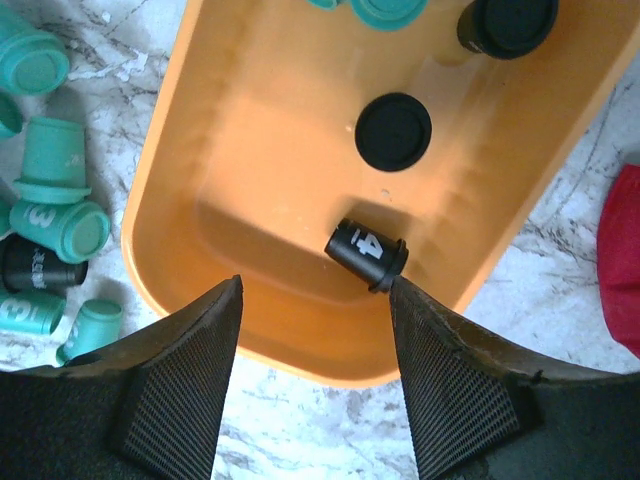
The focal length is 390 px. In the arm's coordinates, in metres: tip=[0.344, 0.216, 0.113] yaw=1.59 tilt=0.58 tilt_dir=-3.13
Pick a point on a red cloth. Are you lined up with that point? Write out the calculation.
Red cloth: pixel (618, 230)
Where the gripper would land: (313, 225)
Offset right in the image ≈ 0.183 m
Offset up in the image ≈ -0.001 m
Image right, in the arm's axes = (cos(yaw), sin(yaw)) = (cos(1.59), sin(1.59)) = (-0.019, 1.000)
Image up, in the arm's axes = (-sin(yaw), cos(yaw)) = (-1.000, -0.019)
Move = offset right × image right + offset up × image up = 0.183 × (-0.019, 1.000) + (-0.001) × (-1.000, -0.019) = (-0.002, 0.183) m
New position = tip + move = (0.344, 0.216) + (-0.002, 0.183) = (0.342, 0.399) m
Length of the move = √((-0.002)² + 0.183²) = 0.183 m
Lined up (within 0.02 m)? 0.183 ≥ 0.02, so no
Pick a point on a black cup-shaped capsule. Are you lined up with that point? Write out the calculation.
Black cup-shaped capsule: pixel (374, 257)
Where the gripper would land: (313, 225)
Offset right in the image ≈ 0.035 m
Offset up in the image ≈ -0.011 m
Image right, in the arm's axes = (cos(yaw), sin(yaw)) = (cos(1.59), sin(1.59)) = (-0.019, 1.000)
Image up, in the arm's axes = (-sin(yaw), cos(yaw)) = (-1.000, -0.019)
Move = offset right × image right + offset up × image up = 0.035 × (-0.019, 1.000) + (-0.011) × (-1.000, -0.019) = (0.010, 0.035) m
New position = tip + move = (0.344, 0.216) + (0.010, 0.035) = (0.354, 0.251) m
Length of the move = √(0.010² + 0.035²) = 0.036 m
Lined up (within 0.02 m)? 0.036 ≥ 0.02, so no
